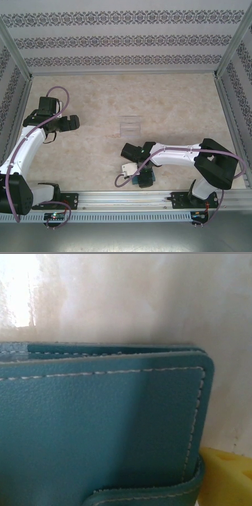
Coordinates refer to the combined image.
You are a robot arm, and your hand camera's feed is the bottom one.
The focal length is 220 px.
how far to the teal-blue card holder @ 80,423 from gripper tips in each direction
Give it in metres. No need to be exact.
Your fingertips get to the teal-blue card holder @ 80,423 if you move the hand 0.00 metres left, 0.04 metres up and 0.02 metres back.
